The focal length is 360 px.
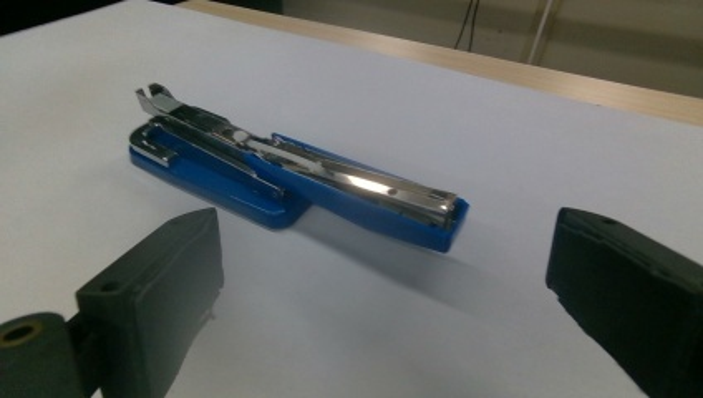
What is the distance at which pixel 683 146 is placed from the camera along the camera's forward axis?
0.780 ft

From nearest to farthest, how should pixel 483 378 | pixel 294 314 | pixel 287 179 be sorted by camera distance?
1. pixel 483 378
2. pixel 294 314
3. pixel 287 179

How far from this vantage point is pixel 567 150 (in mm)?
238

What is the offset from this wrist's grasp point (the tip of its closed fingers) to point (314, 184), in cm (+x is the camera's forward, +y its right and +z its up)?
(6.0, -2.6, 1.3)

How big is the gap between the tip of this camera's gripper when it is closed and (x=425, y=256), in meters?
0.07

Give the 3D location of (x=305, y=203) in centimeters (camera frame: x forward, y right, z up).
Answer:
(19.8, -2.5, -0.3)

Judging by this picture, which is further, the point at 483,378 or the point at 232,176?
the point at 232,176

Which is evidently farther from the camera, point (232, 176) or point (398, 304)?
point (232, 176)

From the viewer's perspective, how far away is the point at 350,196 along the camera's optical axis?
6.42 inches

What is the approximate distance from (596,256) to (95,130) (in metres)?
0.31

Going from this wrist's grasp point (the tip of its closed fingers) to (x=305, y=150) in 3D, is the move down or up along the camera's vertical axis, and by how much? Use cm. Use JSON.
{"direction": "up", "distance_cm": 3.2}

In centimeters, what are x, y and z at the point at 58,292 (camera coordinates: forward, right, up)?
(16.6, -13.5, -4.4)

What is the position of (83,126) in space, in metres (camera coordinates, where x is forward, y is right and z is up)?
(0.269, -0.201, 0.054)

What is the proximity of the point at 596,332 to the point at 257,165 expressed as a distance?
6.18 inches

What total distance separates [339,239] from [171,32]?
0.36 meters

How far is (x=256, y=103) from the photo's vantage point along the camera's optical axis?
289 millimetres

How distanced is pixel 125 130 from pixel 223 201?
125mm

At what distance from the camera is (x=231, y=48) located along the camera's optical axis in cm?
37.1

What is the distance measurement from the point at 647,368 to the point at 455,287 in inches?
3.85

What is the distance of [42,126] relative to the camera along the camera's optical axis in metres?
0.27

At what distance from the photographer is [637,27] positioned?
1.09 m

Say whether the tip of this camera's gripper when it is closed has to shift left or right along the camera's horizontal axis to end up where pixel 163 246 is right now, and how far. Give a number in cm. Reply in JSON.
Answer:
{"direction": "left", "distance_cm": 4.6}

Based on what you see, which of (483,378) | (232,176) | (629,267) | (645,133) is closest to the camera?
(629,267)

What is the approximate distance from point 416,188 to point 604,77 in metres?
1.39

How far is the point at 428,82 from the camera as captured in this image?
0.31m

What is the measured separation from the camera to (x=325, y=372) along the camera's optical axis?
0.14m

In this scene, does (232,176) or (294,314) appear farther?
(232,176)
